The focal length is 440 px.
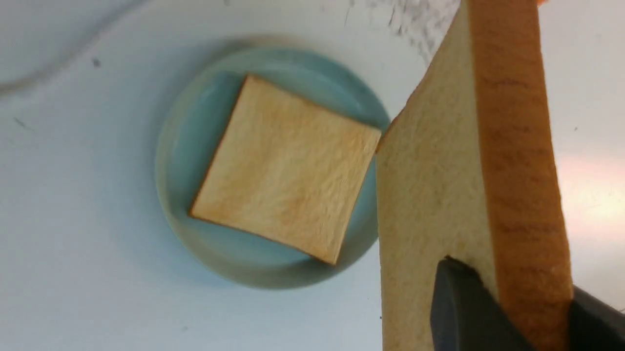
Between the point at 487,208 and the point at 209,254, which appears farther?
the point at 209,254

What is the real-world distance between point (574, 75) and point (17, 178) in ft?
1.610

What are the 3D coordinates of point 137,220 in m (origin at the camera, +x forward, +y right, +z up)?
(0.294, -0.117, -0.026)

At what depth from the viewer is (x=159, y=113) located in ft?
0.989

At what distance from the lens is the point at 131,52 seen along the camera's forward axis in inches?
11.69

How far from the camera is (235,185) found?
30.2 centimetres

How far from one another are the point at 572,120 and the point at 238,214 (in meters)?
0.356

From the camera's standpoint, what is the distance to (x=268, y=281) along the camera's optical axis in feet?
1.044

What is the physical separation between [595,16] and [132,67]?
1.500 ft

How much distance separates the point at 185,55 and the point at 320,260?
0.176 m

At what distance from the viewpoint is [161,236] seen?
30.0 centimetres

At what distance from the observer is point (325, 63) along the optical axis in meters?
0.336

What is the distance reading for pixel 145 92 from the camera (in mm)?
299

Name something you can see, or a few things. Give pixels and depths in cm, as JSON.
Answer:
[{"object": "slice", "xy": [439, 171], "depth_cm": 12.8}]

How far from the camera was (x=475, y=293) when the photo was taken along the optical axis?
97 millimetres

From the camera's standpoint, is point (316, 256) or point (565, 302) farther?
point (316, 256)

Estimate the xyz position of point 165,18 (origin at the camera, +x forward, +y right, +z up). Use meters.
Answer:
(0.306, -0.103, 0.113)

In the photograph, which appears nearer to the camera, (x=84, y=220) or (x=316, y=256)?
(x=84, y=220)
